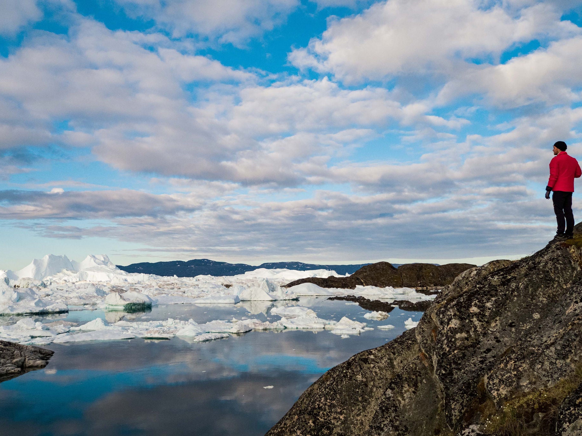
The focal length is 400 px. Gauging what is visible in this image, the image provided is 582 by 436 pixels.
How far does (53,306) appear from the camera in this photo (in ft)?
121

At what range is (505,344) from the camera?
5.30 meters

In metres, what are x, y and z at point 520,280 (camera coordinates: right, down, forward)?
(3.22, 0.89, 5.67)

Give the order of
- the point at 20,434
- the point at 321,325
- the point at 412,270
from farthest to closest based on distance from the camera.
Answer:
the point at 412,270 → the point at 321,325 → the point at 20,434

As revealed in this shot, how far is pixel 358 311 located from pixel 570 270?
96.4ft

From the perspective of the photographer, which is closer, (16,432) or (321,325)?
(16,432)

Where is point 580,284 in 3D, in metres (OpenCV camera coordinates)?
(3.53, 0.82, 4.93)

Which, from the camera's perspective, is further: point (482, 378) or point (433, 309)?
point (433, 309)

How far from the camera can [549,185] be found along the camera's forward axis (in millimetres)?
7441

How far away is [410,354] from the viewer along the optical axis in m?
6.77

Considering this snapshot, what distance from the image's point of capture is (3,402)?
12.3 meters

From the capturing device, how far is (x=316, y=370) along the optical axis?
1506 centimetres

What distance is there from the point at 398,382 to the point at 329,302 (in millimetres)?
39244

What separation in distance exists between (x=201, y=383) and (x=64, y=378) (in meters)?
5.44

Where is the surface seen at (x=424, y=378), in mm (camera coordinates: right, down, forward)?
(1989, 2390, 5995)

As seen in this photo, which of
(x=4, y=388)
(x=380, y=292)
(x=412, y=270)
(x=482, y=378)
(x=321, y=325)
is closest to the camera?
(x=482, y=378)

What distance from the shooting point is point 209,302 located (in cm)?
4516

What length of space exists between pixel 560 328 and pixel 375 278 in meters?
57.1

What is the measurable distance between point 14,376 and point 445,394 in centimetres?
1649

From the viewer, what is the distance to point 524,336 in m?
5.26

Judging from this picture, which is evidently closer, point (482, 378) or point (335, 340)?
point (482, 378)

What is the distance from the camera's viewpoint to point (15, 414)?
11.3m

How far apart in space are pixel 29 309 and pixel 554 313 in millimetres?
41780
